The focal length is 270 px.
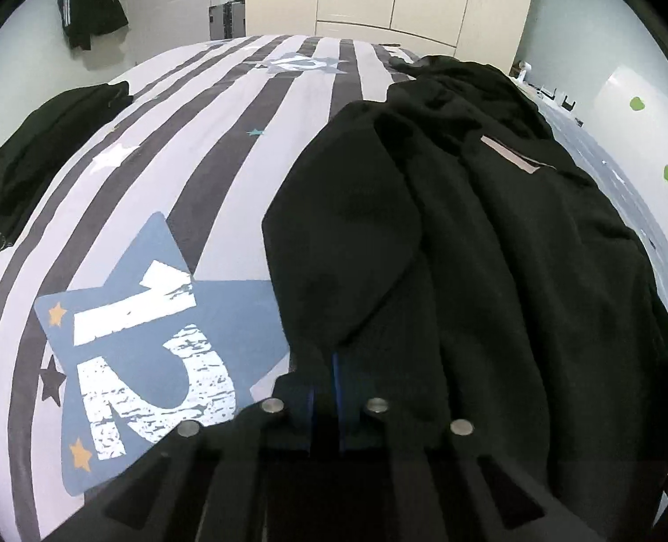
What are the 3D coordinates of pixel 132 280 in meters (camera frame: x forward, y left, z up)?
(0.140, 0.128, -0.005)

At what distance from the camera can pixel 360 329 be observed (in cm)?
12.3

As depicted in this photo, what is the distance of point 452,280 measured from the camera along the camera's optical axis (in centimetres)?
13.8

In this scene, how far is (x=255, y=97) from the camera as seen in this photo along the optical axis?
0.30 m

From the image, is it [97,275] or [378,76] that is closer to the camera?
[97,275]

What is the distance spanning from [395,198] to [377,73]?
0.44 m

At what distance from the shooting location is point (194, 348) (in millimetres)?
124

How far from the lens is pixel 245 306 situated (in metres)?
0.14

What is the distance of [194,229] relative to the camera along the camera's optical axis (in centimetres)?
16.7

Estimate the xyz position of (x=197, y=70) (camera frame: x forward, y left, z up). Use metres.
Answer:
(0.407, 0.282, 0.429)

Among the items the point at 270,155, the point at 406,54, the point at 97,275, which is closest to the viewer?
the point at 97,275

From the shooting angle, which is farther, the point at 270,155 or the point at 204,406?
the point at 270,155

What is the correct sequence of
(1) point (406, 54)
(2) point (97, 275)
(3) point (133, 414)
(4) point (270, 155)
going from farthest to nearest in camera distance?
(1) point (406, 54) → (4) point (270, 155) → (2) point (97, 275) → (3) point (133, 414)

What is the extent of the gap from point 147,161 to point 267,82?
24.1 cm

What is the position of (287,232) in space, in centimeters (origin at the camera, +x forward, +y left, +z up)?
(14.7, 2.6, 2.1)

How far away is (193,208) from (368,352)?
0.16 meters

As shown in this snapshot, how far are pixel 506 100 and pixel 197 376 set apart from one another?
52.3cm

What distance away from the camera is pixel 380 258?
0.451 ft

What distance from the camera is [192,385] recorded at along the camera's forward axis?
0.371 ft

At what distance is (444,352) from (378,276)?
5.0 centimetres

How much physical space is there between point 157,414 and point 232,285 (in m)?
0.08

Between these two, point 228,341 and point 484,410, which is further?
point 228,341

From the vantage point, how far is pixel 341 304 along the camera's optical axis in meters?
0.13
